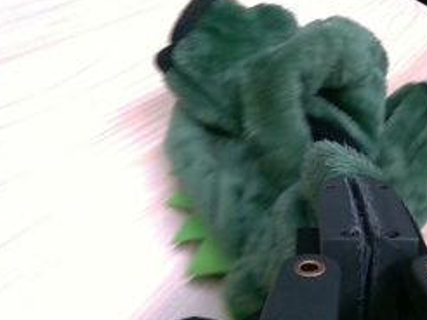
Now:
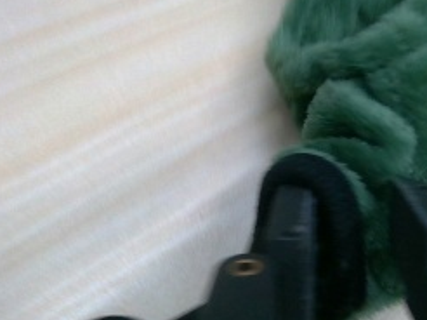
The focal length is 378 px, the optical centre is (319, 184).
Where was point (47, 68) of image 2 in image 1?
out of view
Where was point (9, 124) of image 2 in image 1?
out of view
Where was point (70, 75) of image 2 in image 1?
out of view
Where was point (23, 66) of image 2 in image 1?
out of view
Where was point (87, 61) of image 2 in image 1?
out of view
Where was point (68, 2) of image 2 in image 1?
out of view
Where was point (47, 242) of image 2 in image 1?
out of view
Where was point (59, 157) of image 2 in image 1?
out of view
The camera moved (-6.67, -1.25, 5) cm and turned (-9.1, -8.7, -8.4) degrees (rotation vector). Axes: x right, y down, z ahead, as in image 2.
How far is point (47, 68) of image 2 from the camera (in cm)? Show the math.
Match in image 1: out of view, so can't triangulate
Depth by eye ≈ 14.6 cm
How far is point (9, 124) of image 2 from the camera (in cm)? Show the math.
Match in image 1: out of view, so can't triangulate
Depth by eye ≈ 13.3 cm
